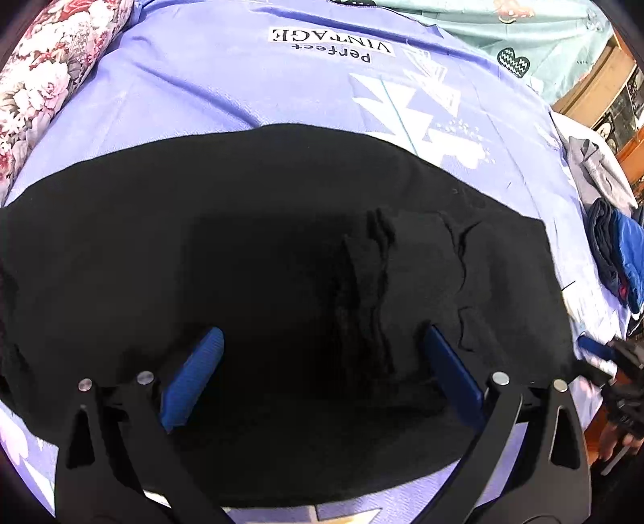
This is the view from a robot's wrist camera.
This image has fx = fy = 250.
Query: What distance separates the surface at [367, 79] from the camera? (in cm) Roughly is fine.
Result: 22
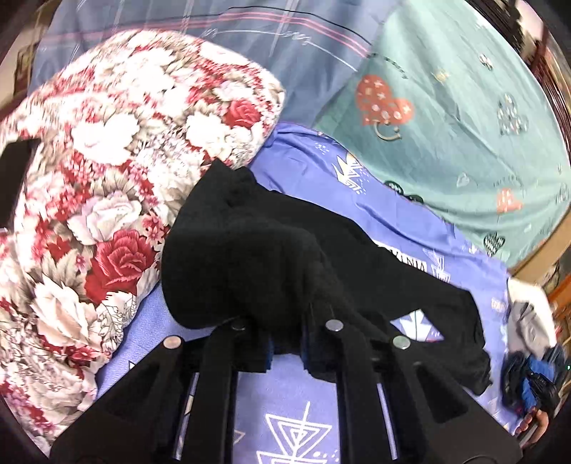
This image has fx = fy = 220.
Query: What distance separates the surface at [167, 116] from the camera? (in cm) Roughly is fine.
Result: 23
